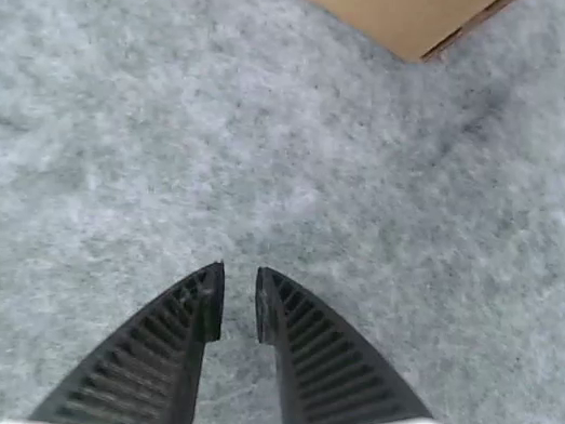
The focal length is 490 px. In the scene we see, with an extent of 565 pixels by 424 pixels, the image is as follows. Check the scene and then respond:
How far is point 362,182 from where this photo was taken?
0.480ft

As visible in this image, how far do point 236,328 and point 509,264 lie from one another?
0.086 m

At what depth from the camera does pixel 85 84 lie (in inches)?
5.45

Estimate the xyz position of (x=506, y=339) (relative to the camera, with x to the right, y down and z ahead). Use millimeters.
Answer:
(68, 39, 150)

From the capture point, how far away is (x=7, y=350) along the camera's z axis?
0.424 feet

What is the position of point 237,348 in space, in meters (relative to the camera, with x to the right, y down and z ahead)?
(-0.013, 0.039, 0.138)

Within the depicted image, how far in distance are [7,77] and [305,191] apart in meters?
0.090

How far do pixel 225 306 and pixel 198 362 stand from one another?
33mm

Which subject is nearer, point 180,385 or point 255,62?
point 180,385

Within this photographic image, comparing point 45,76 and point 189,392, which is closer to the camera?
point 189,392

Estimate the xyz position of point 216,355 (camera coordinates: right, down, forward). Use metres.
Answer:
(-0.019, 0.040, 0.138)

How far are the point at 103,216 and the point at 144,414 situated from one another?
7.0 cm

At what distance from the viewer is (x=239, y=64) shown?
0.473 feet

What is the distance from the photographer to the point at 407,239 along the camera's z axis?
14.7cm

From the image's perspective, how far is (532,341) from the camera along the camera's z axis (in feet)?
0.497

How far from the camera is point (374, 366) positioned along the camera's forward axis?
93mm

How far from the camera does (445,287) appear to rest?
148 millimetres

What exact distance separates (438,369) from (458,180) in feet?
0.188

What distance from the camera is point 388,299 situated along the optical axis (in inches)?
5.71

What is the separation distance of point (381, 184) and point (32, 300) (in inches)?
4.07

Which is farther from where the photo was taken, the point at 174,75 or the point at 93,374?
the point at 174,75
